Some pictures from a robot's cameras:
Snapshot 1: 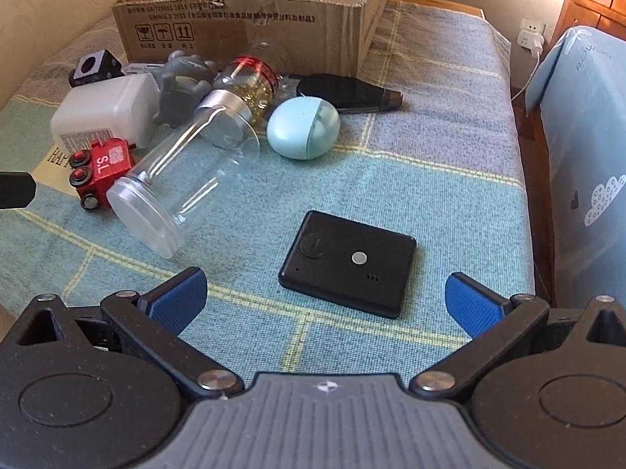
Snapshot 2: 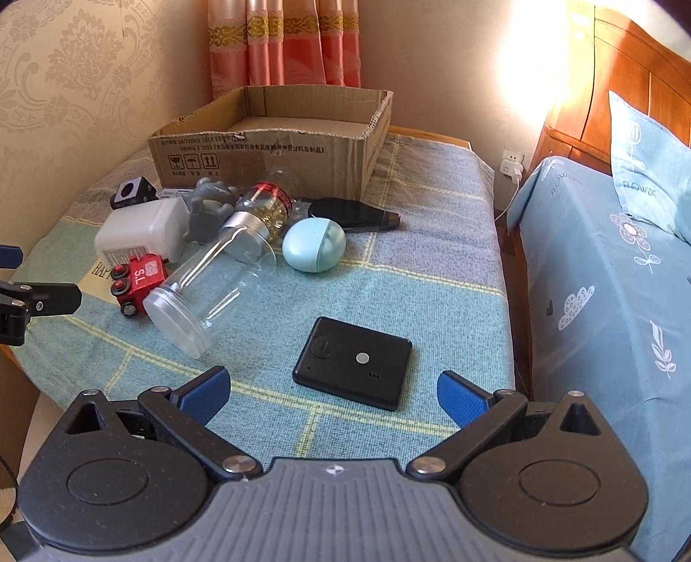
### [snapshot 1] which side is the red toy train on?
Left.

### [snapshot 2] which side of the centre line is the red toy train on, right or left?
Left.

